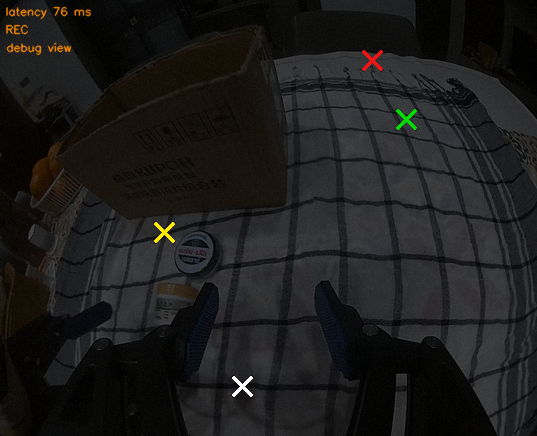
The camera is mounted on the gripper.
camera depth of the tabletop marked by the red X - 38.3 cm
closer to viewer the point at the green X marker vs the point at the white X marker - the point at the white X marker
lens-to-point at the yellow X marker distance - 25.3 cm
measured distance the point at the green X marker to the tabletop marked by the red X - 25.0 cm
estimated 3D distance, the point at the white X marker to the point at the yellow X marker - 19.3 cm
